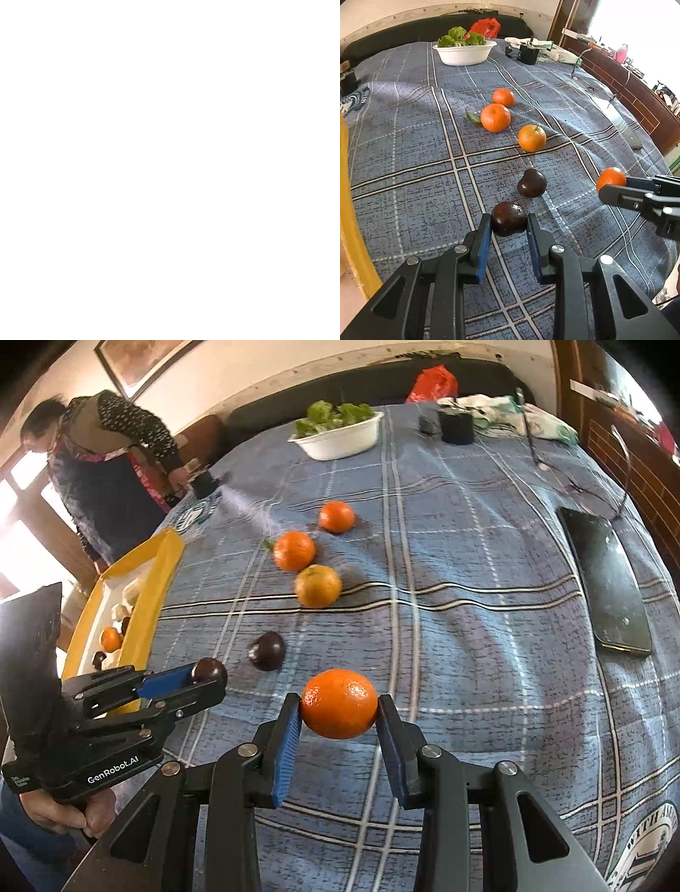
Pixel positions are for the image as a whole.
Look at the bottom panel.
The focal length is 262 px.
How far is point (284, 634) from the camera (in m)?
0.204
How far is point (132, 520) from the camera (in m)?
0.619
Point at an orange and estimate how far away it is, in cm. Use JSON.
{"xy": [339, 703], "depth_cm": 10.5}
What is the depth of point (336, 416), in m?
0.304
